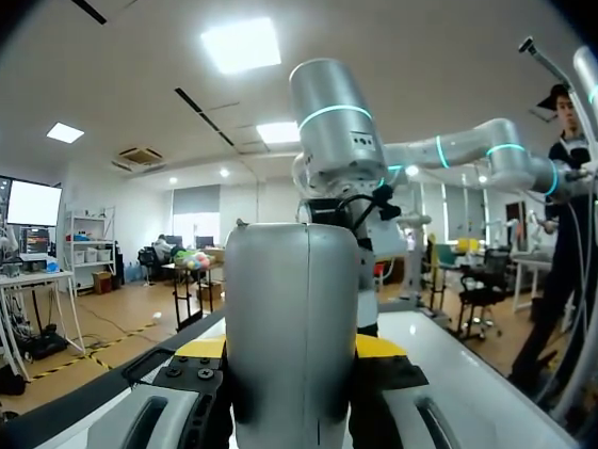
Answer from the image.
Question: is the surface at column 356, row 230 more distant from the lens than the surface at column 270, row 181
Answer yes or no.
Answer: No

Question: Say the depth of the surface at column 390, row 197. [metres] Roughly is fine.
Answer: It's roughly 0.2 m from the lens.

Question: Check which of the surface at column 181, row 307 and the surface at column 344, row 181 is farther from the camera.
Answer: That would be the surface at column 181, row 307.

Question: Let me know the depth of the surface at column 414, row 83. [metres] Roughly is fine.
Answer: Maybe 1.9 m.

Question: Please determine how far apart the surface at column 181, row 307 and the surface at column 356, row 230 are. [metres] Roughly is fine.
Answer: Around 3.2 m, point to point.

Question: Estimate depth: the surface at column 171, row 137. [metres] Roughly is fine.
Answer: It's 2.9 m away.

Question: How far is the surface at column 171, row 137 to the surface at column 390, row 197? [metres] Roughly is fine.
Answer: It comes to 3.6 m.

